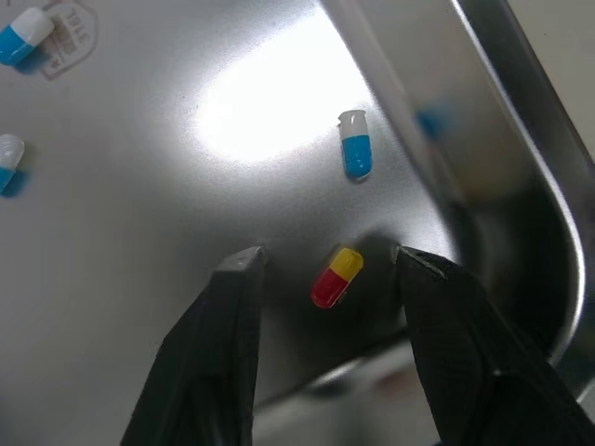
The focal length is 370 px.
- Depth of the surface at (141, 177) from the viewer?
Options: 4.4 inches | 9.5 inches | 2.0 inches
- 4.4 inches
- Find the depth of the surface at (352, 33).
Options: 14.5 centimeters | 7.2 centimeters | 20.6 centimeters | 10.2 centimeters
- 10.2 centimeters
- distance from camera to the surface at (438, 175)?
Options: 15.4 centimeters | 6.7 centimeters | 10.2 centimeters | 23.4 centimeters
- 10.2 centimeters
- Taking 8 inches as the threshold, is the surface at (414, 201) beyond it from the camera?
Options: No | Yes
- No
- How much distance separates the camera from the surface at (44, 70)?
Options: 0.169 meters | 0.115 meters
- 0.115 meters
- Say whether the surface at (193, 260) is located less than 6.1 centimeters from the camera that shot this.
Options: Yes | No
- No
